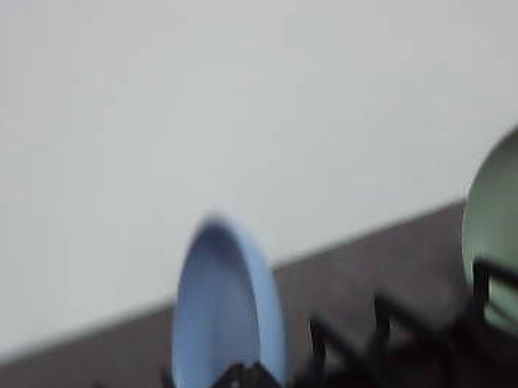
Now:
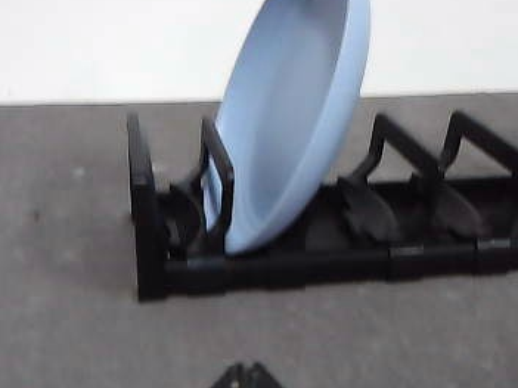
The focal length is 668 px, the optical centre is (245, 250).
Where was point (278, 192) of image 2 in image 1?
out of view
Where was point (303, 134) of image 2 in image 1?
hidden
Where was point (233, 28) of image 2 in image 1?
[165, 238]
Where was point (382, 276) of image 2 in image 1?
out of view
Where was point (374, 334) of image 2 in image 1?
out of view
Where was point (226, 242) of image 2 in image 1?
out of view
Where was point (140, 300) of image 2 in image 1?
out of view
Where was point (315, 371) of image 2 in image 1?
out of view
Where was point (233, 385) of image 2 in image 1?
on the gripper
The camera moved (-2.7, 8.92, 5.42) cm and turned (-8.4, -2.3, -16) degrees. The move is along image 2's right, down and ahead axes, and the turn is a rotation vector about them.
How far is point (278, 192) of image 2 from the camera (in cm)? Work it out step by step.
In image 1: out of view, so can't triangulate
Depth by eye ~ 39.1 cm
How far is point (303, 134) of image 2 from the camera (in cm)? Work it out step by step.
In image 1: hidden, so can't triangulate
Depth by eye ~ 39.1 cm
